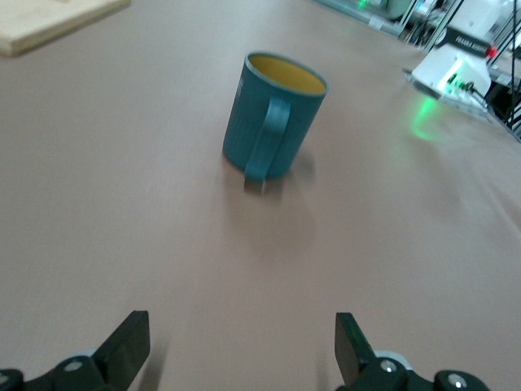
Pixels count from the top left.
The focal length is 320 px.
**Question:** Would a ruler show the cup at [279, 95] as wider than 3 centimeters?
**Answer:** Yes

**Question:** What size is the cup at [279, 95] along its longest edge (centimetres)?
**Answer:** 11.9 centimeters

